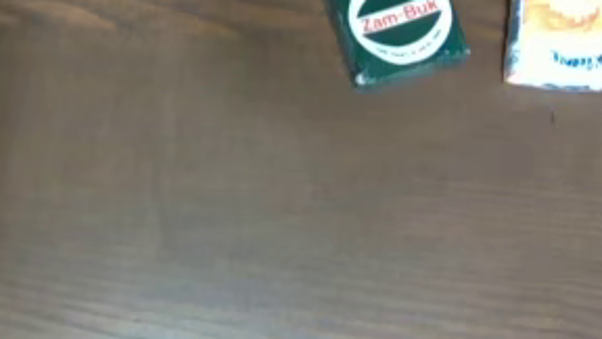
Query: Need depth of the spot at column 375, row 187 from the camera. No need to be exact.
Result: 397mm
Query: What's the camera's distance to the spot at column 218, row 212? No need to be exact.
Result: 388mm
Query: Please report the distance between the lens and the spot at column 419, row 47. No need to be exact.
Result: 379mm
Query: What is the true 3D distance from the spot at column 184, row 281 to the spot at column 375, row 187? No need to be exact.
Result: 121mm
Query: How much distance separates the camera from the spot at column 59, row 310? No need to be exact.
Result: 375mm
